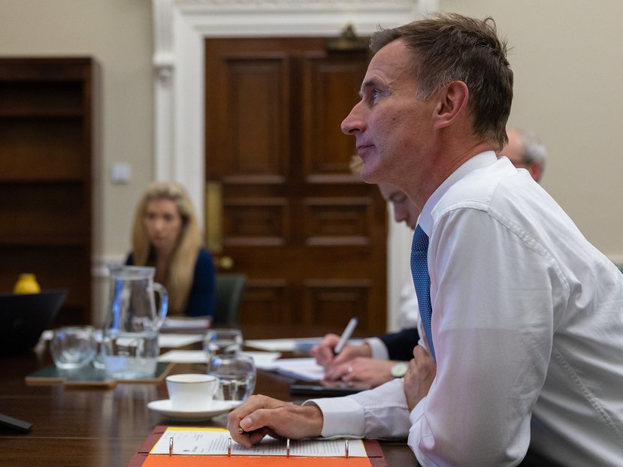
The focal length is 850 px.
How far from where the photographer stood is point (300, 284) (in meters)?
5.14

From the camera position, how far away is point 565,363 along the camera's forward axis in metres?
1.14

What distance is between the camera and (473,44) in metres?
1.24

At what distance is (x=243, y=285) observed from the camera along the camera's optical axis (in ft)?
11.8

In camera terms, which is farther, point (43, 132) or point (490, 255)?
point (43, 132)

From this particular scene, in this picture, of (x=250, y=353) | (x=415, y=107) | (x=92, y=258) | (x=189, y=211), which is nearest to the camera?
(x=415, y=107)

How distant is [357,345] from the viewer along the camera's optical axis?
202 centimetres

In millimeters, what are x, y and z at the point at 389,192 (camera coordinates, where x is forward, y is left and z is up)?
(2237, -203, 106)

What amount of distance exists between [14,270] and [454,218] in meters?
4.42

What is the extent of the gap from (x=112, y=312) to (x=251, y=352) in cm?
62

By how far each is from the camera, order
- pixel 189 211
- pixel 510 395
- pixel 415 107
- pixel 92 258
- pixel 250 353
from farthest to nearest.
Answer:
pixel 92 258 > pixel 189 211 > pixel 250 353 > pixel 415 107 > pixel 510 395

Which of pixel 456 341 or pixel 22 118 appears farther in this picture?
pixel 22 118

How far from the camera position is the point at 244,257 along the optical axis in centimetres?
515

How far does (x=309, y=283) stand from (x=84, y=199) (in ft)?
4.64

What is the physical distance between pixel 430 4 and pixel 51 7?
2.25 m

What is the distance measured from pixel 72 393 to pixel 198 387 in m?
0.41

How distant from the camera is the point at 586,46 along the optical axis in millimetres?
5122

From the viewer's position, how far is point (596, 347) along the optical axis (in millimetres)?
1137

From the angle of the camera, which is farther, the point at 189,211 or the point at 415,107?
the point at 189,211

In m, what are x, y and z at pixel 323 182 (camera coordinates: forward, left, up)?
(5.15, -0.07, 0.30)

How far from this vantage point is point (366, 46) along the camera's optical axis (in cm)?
504

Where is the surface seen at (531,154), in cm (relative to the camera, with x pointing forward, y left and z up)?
(290, -74, 26)

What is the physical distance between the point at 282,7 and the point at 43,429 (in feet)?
13.5
